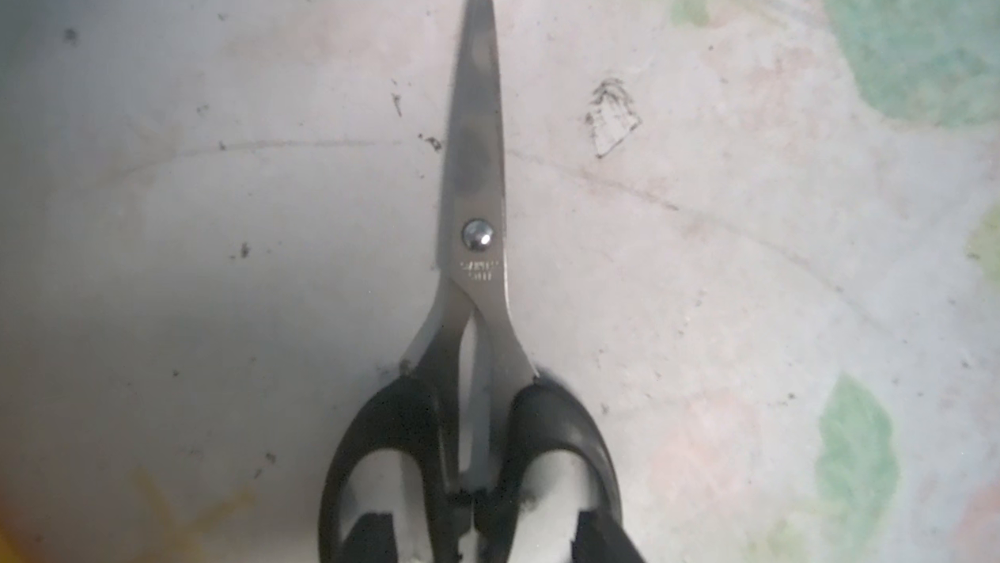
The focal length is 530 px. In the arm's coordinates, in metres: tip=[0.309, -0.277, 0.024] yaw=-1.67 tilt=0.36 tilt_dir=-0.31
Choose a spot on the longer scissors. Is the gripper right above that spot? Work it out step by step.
Longer scissors: at (535, 422)
Spot straight below the gripper: (480, 480)
Offset right in the image ~ 0.010 m
Offset up in the image ~ 0.013 m
Image right, in the arm's axes = (cos(yaw), sin(yaw)) = (cos(-1.67), sin(-1.67)) = (-0.099, -0.995)
Image up, in the arm's axes = (-sin(yaw), cos(yaw)) = (0.995, -0.099)
Move = offset right * image right + offset up * image up = 0.010 * (-0.099, -0.995) + 0.013 * (0.995, -0.099) = (0.012, -0.011) m
Goal = tip + move = (0.309, -0.277) + (0.012, -0.011) = (0.321, -0.288) m
Length of the move = sqrt(0.012**2 + (-0.011)**2) = 0.016 m
Lined up (within 0.02 m)? 0.016 < 0.02, so yes
